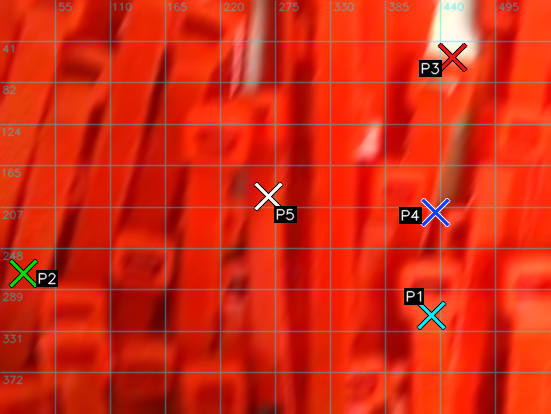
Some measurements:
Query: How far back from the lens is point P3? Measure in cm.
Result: That's 11.4 centimeters.
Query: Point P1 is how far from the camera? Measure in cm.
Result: 10.4 centimeters from the camera.
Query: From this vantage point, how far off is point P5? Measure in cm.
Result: About 10.0 centimeters.
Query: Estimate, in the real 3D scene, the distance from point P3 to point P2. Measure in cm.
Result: Roughly 7.7 centimeters.
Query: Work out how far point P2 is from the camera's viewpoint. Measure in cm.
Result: Roughly 9.4 centimeters from the viewpoint.
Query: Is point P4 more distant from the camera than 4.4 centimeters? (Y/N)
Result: Y
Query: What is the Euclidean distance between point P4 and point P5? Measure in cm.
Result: 2.8 centimeters or so.
